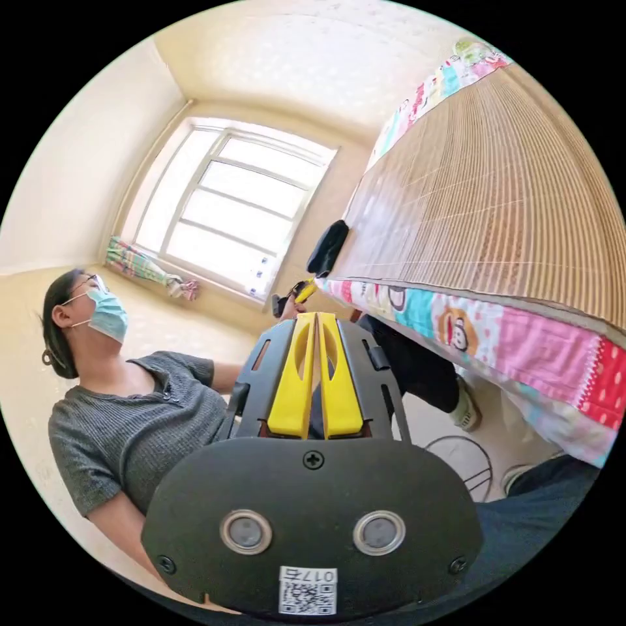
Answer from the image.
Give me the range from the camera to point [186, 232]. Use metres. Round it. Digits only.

1.8

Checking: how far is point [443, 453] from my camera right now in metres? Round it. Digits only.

0.7

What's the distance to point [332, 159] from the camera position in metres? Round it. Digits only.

1.5

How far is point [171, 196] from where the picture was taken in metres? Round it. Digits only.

1.6

